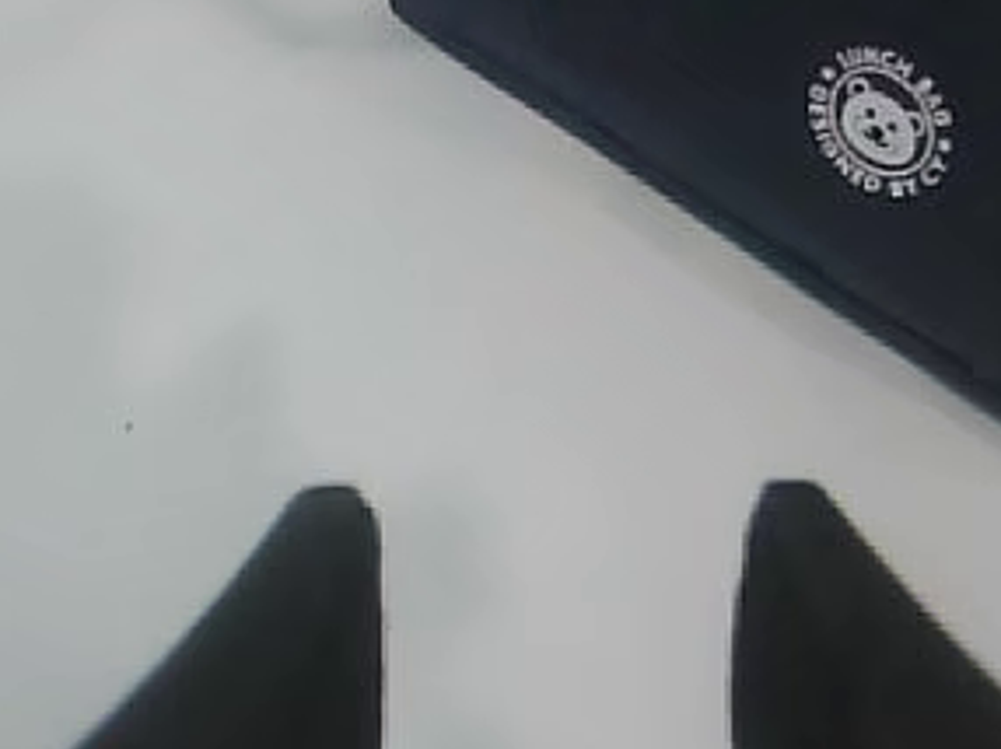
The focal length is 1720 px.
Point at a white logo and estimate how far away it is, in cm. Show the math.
Pixel: (880, 113)
Edges: (826, 66), (939, 180)
Apparent span = √((939 − 826)² + (180 − 66)²) = 161 px
Real span ≈ 3.6 cm
Distance = focal length × real span / apparent span = 1720 × 3.6 / 161 = 38.5 cm
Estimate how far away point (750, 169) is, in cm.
42.7
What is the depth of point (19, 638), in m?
0.390
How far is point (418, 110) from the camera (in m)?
0.476
